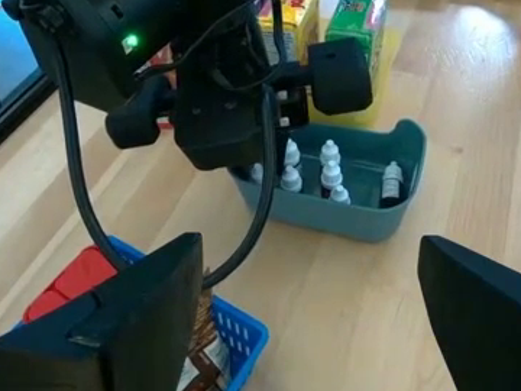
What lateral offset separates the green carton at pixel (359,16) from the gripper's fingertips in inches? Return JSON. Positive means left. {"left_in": -2.6}
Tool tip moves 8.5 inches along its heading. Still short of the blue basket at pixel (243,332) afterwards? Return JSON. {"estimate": false}
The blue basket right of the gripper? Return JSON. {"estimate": false}
